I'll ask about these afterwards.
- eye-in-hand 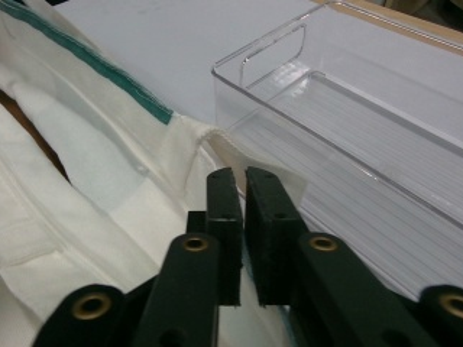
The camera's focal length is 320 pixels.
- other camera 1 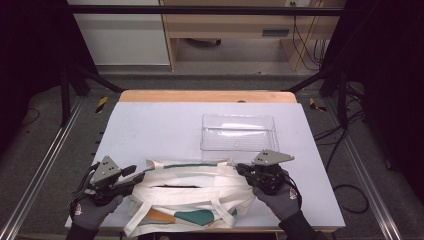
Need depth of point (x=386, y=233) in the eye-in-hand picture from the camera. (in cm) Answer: Roughly 23.2 cm.
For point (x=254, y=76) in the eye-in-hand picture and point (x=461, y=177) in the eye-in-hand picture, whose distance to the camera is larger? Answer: Point (x=254, y=76) in the eye-in-hand picture.
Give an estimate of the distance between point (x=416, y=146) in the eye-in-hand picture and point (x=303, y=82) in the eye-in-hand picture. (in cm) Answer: Roughly 12.4 cm.
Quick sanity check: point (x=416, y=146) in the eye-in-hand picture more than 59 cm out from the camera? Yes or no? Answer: No.
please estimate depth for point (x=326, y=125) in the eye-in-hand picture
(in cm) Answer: Roughly 29.9 cm.
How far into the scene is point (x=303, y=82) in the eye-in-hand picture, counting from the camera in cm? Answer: Roughly 33.7 cm.
